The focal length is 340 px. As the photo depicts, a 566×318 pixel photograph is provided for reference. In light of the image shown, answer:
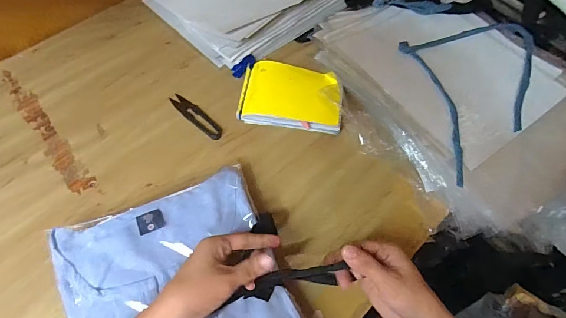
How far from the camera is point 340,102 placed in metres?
0.489

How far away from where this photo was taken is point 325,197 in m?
0.442

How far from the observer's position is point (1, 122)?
46.2cm

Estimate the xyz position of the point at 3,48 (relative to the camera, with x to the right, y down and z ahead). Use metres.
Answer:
(-0.425, -0.168, 0.509)

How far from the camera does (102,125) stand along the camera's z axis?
466mm

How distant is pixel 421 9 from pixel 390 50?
0.108m

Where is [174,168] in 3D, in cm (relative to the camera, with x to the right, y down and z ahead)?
(-14.3, 1.2, 44.4)

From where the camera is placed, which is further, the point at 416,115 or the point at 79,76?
the point at 79,76

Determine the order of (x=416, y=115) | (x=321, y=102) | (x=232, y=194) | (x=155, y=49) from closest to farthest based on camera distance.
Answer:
1. (x=232, y=194)
2. (x=416, y=115)
3. (x=321, y=102)
4. (x=155, y=49)

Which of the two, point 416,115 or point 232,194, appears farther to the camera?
point 416,115

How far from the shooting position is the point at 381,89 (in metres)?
0.452

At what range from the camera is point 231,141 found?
465 millimetres

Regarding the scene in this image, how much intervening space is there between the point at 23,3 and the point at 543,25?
788 mm

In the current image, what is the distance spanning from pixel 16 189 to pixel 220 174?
0.862 feet

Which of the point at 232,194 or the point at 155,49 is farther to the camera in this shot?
the point at 155,49

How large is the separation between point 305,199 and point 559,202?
50.0cm

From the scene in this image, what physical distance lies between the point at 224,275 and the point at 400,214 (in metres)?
0.241

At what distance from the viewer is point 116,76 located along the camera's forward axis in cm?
50.9

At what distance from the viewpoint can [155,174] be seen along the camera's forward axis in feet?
1.437

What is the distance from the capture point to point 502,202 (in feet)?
1.298

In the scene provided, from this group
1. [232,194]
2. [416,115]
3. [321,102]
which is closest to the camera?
[232,194]

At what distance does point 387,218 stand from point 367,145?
0.104 metres

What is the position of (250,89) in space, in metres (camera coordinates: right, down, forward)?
(-0.047, -0.103, 0.493)
